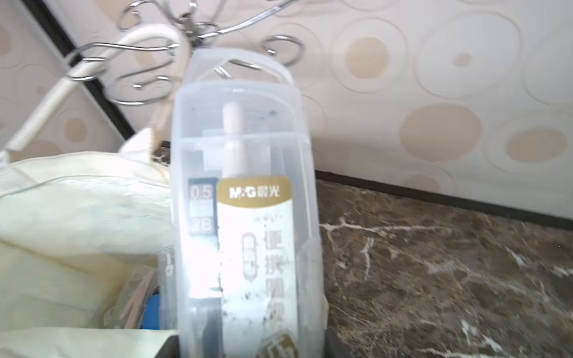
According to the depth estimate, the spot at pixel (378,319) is 387 millimeters from the camera.
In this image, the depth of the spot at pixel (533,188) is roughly 458 millimeters.
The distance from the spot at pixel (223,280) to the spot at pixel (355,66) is 403 millimeters.
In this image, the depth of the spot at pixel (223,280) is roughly 75 millimeters.
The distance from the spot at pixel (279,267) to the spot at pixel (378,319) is 369 millimeters.
